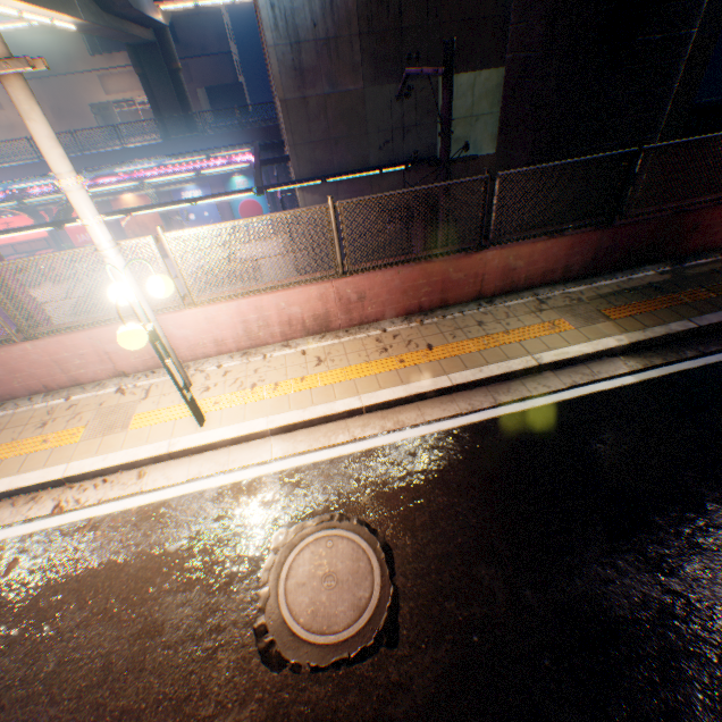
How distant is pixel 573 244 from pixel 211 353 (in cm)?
688

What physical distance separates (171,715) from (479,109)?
19.1 m

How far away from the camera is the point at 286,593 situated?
12.0 ft

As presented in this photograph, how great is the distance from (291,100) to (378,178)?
14.6 feet

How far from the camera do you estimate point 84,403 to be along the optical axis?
5.95 m

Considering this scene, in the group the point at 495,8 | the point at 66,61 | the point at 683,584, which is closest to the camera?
the point at 683,584

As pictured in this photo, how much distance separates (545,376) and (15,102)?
7.06 m

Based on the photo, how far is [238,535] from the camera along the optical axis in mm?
4185

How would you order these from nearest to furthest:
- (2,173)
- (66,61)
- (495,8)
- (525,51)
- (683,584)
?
1. (683,584)
2. (525,51)
3. (495,8)
4. (2,173)
5. (66,61)

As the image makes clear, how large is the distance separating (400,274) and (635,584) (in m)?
4.98

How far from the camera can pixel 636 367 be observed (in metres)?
5.54

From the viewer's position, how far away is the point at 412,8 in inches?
498

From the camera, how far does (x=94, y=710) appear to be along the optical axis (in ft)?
10.3

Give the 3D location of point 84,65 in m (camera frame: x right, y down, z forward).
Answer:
(-26.52, -28.36, 34.67)

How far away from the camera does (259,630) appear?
3.45 metres

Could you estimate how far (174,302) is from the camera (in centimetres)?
617

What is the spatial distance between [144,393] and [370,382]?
3745mm

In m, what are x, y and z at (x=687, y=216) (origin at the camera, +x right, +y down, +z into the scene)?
(6.15, -2.73, 6.86)

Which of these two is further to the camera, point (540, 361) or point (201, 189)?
point (201, 189)

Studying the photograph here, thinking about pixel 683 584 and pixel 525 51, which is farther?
pixel 525 51

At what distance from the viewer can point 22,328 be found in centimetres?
543

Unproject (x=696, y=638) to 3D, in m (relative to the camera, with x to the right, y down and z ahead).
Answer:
(2.83, 2.34, 3.08)
